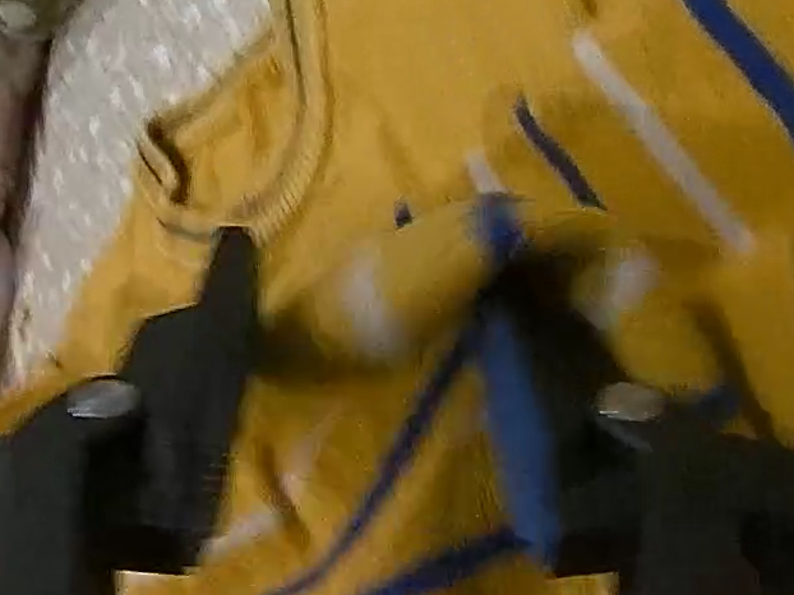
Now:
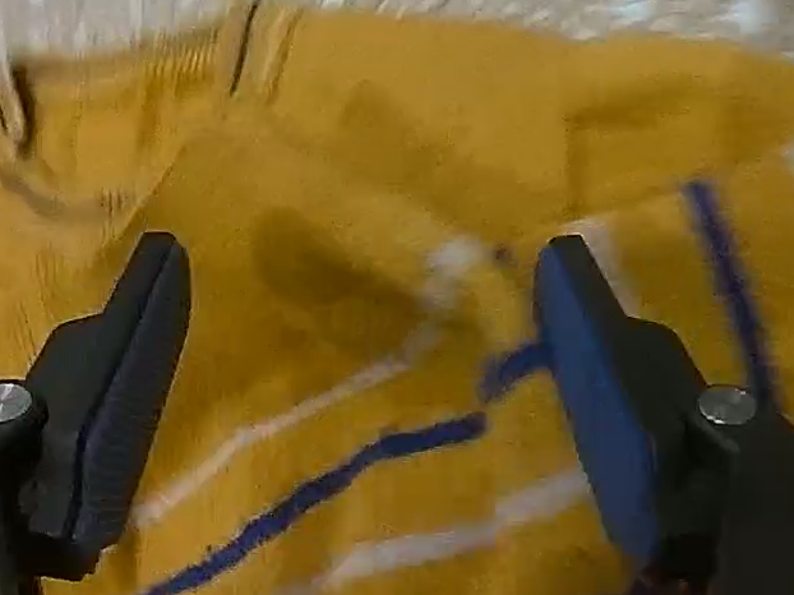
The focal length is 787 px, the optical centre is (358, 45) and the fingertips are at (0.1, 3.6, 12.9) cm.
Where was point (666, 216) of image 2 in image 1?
out of view
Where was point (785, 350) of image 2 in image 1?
out of view
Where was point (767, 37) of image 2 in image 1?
out of view
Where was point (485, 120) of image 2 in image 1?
out of view
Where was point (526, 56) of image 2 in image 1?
out of view
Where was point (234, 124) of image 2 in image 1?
[307, 91]
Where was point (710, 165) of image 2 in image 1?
out of view
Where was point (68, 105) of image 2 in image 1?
[202, 140]
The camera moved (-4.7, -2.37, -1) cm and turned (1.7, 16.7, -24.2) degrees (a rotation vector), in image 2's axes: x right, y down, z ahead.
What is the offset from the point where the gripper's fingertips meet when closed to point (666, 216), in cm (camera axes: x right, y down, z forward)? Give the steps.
Match in image 1: out of view, so can't triangulate
Estimated depth ≈ 13.3 cm
Right of the camera ≈ 5.6 cm
Down from the camera ≈ 3.1 cm
Offset = (right, down, depth) − fingertips = (5.6, 3.1, 13.3) − (0.1, 3.6, 12.9) = (5.5, -0.5, 0.4) cm
Between the fingers? no
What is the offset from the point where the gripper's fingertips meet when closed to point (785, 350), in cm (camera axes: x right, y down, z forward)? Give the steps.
Match in image 1: out of view, so can't triangulate
Estimated depth ≈ 11.1 cm
Right of the camera ≈ 7.2 cm
Down from the camera ≈ 5.1 cm
Offset = (right, down, depth) − fingertips = (7.2, 5.1, 11.1) − (0.1, 3.6, 12.9) = (7.1, 1.5, -1.8) cm
Between the fingers? no
